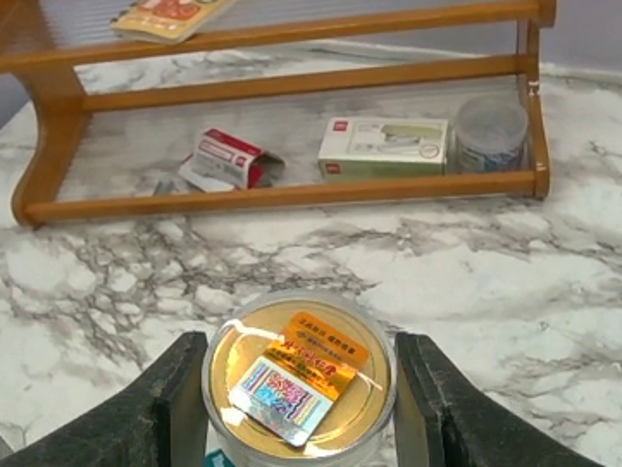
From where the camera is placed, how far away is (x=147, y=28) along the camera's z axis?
21.54 inches

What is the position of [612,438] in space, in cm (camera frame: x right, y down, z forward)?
(19.5, 13.3, 42.5)

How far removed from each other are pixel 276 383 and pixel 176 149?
60.7cm

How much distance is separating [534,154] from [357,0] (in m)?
0.190

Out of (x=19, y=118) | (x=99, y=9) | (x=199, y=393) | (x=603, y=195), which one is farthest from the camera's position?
(x=19, y=118)

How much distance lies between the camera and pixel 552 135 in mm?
623

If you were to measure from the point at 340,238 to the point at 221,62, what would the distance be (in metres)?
0.329

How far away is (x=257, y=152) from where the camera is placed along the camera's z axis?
0.618 metres

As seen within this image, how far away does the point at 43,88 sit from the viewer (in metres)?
0.698

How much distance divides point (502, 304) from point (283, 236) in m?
0.200

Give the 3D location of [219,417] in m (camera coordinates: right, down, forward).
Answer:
(-0.017, 0.035, 0.129)

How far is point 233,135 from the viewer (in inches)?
25.42

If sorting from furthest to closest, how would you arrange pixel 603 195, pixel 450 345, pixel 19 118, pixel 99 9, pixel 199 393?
pixel 19 118
pixel 99 9
pixel 603 195
pixel 450 345
pixel 199 393

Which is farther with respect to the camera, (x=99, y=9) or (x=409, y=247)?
(x=99, y=9)

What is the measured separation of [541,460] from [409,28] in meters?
0.469

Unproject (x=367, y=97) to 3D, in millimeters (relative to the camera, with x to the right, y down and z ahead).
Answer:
(58, -139, 699)

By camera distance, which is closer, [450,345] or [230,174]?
[450,345]

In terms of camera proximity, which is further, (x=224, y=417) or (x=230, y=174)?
(x=230, y=174)

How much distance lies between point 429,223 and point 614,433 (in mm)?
227

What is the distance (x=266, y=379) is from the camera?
13.3cm

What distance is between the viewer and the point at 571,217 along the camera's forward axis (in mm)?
552

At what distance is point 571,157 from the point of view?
1.962 feet

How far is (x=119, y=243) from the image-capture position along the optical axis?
0.636 m
